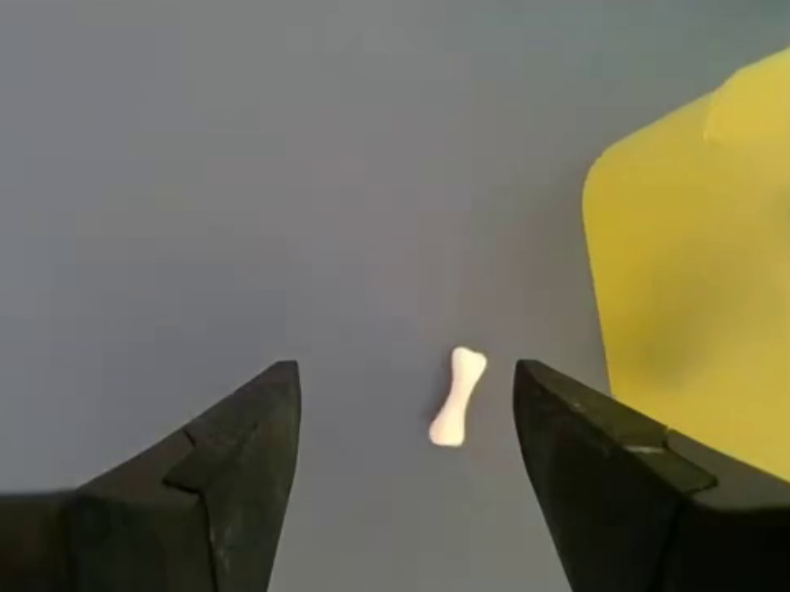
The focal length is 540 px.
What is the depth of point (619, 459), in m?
0.071
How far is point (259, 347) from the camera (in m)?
0.127
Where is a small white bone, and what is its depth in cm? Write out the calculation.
Position in the image: (460, 398)
Edges: (442, 447), (472, 349)
Apparent size = √((472 - 442)² + (447 - 349)²) = 102 px
Actual size ≈ 2.6 cm
Depth = focal length · actual size / apparent size = 540 · 2.6 / 102 = 13.8 cm
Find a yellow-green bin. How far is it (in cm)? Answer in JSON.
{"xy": [761, 245], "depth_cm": 9.5}
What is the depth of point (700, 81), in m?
0.160
